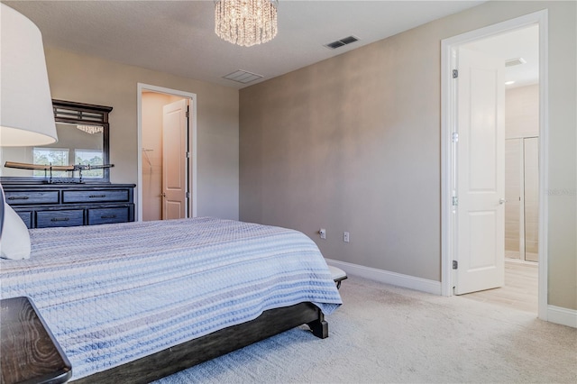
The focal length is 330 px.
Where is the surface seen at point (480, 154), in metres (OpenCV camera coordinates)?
(1.90, -0.37, 3.27)

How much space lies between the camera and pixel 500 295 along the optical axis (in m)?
3.17

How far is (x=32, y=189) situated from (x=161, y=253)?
8.05 feet

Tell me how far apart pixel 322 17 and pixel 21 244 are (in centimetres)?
287

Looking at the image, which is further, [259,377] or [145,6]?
[145,6]

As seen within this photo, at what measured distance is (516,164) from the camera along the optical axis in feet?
16.1

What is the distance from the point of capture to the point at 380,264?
362 cm

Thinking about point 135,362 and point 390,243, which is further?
point 390,243

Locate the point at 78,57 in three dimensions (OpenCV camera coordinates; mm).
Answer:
(-2494, -1604, 3928)

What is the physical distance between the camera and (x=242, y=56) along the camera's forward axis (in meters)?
4.02

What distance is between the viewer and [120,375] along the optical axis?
140 centimetres

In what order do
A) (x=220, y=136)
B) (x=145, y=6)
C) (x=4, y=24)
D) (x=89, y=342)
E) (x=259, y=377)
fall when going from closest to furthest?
1. (x=4, y=24)
2. (x=89, y=342)
3. (x=259, y=377)
4. (x=145, y=6)
5. (x=220, y=136)

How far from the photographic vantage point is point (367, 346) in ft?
6.83

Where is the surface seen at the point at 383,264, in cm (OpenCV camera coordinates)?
(103, 79, 358)

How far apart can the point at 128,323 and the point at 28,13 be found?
3142mm

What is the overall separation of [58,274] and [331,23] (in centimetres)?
302

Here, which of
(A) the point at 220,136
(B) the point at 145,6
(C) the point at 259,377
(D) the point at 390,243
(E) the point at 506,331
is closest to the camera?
(C) the point at 259,377

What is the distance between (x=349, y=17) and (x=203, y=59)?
1.95 m

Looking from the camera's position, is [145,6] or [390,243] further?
[390,243]

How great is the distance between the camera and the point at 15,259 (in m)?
1.37

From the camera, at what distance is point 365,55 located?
3.73 metres

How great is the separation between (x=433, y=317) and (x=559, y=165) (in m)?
1.48

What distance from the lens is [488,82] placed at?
3318 millimetres
